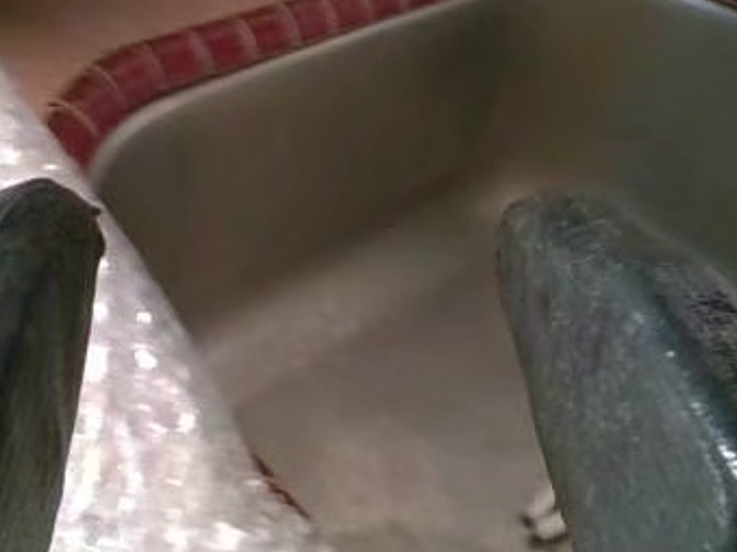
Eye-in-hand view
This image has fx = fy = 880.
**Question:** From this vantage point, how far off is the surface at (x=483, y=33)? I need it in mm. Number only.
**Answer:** 399

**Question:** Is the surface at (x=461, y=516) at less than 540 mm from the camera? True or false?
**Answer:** true

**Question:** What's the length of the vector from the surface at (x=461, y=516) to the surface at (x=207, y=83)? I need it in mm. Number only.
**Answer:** 204

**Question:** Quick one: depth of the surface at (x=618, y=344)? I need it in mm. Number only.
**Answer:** 76

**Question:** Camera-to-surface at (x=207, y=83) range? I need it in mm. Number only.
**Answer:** 295

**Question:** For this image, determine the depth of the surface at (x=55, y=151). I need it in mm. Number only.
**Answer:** 179

